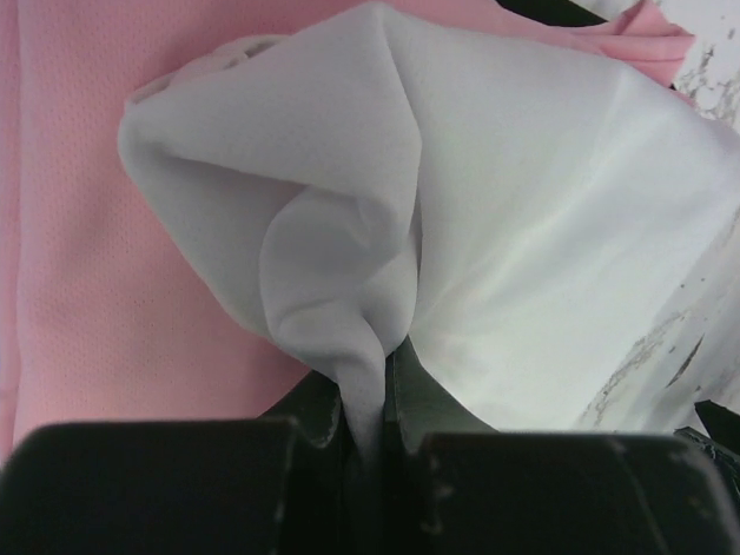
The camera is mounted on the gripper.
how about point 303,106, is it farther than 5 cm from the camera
yes
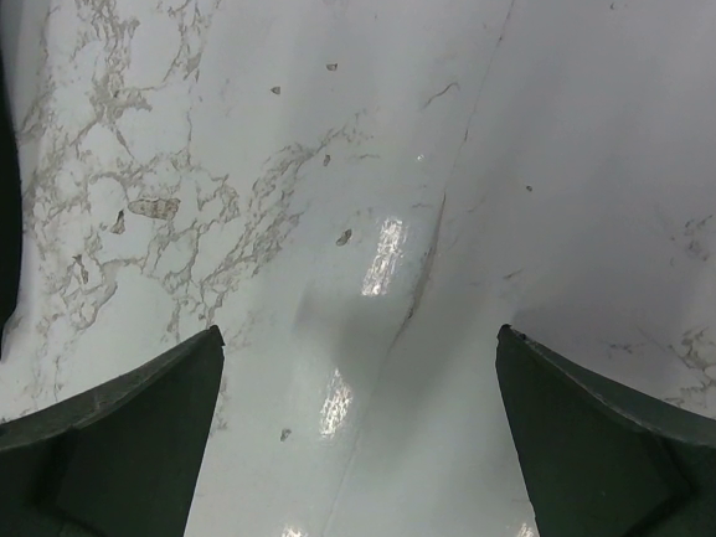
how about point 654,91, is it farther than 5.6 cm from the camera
yes
